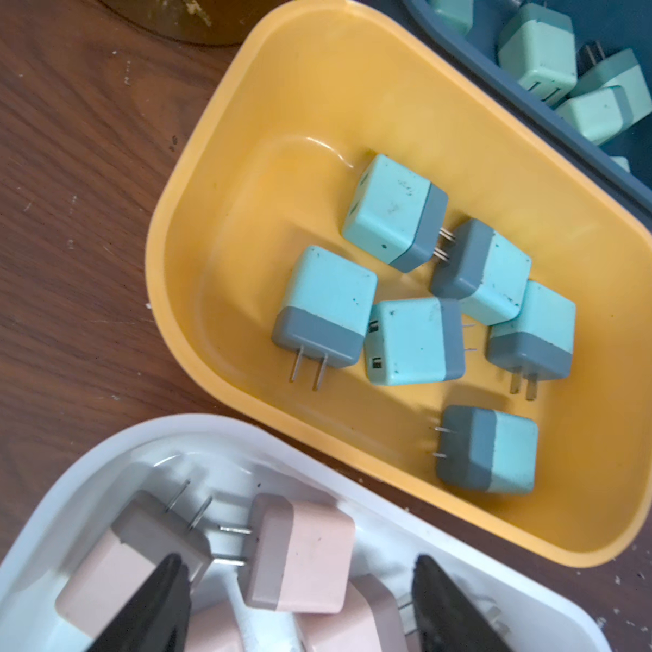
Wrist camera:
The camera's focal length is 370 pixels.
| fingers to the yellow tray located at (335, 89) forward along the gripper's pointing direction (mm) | 160 |
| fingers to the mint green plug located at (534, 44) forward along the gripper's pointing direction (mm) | 228 |
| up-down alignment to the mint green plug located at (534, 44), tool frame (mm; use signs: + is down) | -147 |
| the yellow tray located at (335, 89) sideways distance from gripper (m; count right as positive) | +0.021 |
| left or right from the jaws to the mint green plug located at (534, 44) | right |
